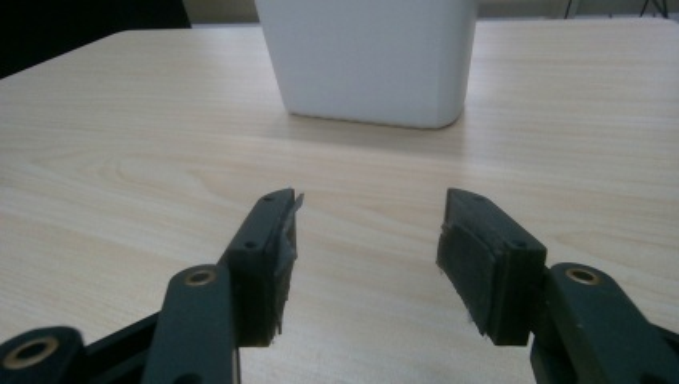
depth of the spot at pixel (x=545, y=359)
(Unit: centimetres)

Around 6.6 centimetres.

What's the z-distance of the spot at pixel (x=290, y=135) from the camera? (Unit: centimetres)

Around 27.0 centimetres.

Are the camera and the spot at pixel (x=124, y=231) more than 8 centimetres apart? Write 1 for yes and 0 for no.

1

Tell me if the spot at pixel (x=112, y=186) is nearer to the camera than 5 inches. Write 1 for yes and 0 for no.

0

